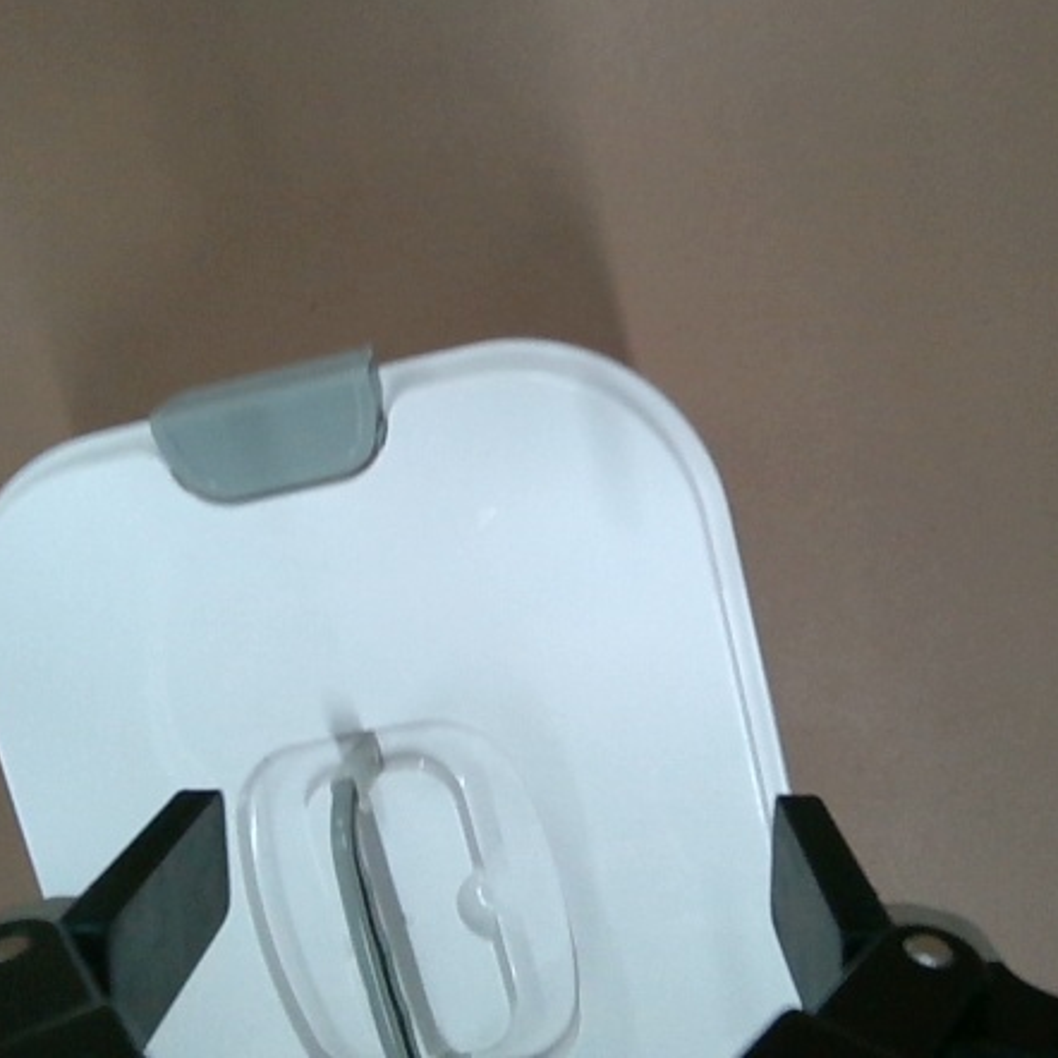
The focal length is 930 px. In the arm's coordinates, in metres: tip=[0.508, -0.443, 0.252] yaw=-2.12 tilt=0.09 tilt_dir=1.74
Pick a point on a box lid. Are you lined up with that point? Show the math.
Box lid: pixel (499, 616)
Going straight down, the gripper lands at: (546, 659)
Gap right in the picture: about -0.013 m
Gap up in the picture: about 0.013 m
Picture right, in the arm's axes = (cos(yaw), sin(yaw)) = (cos(-2.12), sin(-2.12)) = (-0.522, -0.853)
Picture up, in the arm's axes = (-sin(yaw), cos(yaw)) = (0.853, -0.522)
Move = gap right * picture right + gap up * picture up = -0.013 * (-0.522, -0.853) + 0.013 * (0.853, -0.522) = (0.018, 0.004) m
Target = tip + move = (0.508, -0.443) + (0.018, 0.004) = (0.526, -0.439) m
Length of the move = sqrt(0.018^2 + 0.004^2) = 0.018 m
Lined up (within 0.02 m)? 0.018 < 0.02, so yes
